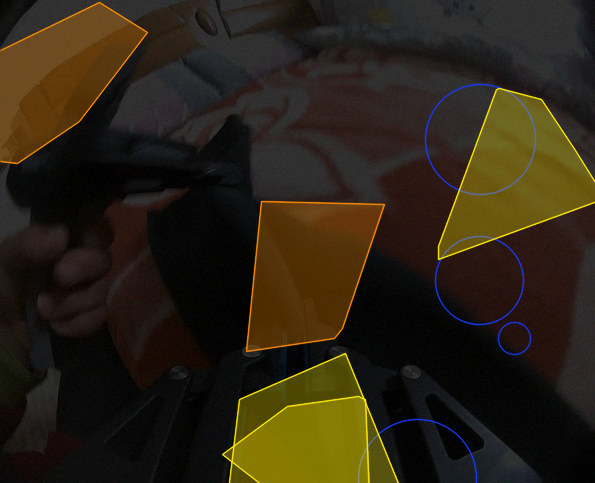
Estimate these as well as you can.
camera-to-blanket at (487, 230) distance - 18.1 cm
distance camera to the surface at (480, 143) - 25.8 cm
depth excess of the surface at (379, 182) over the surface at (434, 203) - 4.1 cm
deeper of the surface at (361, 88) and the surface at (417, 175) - the surface at (361, 88)
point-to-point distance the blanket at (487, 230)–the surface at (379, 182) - 13.7 cm
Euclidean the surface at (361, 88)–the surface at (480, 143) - 32.6 cm
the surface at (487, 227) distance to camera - 18.3 cm
